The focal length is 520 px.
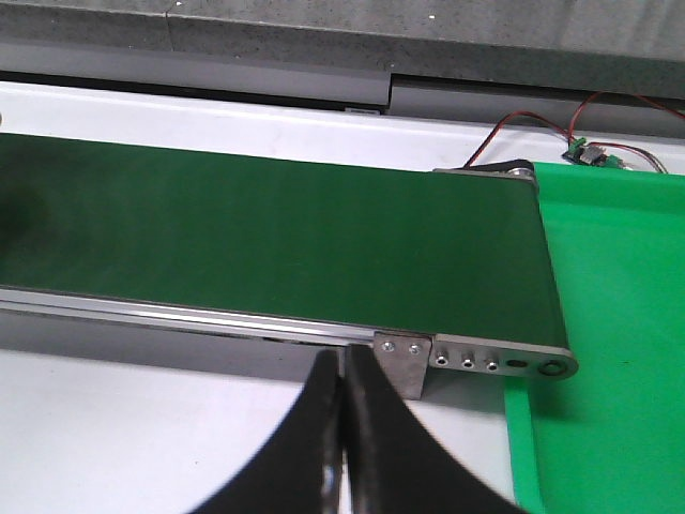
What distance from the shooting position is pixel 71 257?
0.32m

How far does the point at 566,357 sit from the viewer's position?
0.927 feet

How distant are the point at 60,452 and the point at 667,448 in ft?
1.18

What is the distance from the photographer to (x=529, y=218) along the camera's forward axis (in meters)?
0.35

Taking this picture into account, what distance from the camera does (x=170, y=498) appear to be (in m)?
0.30

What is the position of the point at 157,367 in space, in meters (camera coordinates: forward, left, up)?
(0.352, 0.126, -0.081)

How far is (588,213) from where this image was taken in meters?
0.44

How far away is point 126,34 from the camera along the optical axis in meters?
0.49

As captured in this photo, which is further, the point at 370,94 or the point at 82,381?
the point at 370,94

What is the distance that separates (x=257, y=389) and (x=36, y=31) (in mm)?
407

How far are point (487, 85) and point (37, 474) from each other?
47.2 cm

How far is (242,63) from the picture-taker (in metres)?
0.51

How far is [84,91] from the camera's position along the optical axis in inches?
21.47

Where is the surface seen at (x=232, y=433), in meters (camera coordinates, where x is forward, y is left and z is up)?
(0.324, 0.070, -0.115)

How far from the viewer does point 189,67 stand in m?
0.53

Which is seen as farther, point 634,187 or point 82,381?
point 634,187

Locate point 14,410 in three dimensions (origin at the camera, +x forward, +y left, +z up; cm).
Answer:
(33.0, 20.8, -10.3)

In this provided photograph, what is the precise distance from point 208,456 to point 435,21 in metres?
0.40

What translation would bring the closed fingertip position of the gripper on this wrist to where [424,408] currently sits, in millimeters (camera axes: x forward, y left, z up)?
(216, -49, -71)

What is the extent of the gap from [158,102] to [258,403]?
34.5 cm

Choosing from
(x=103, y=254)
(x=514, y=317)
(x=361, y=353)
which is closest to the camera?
(x=361, y=353)

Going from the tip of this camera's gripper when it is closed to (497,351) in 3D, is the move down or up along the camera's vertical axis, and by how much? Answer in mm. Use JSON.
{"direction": "down", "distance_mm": 26}

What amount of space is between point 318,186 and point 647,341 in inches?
9.76

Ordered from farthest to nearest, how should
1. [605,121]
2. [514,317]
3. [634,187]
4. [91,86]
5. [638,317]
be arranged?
[91,86]
[605,121]
[634,187]
[638,317]
[514,317]

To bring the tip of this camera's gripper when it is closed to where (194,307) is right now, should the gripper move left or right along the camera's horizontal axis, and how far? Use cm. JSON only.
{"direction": "left", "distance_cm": 8.8}

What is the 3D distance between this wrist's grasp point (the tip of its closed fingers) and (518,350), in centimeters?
19.3

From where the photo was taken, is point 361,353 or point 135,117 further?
point 135,117
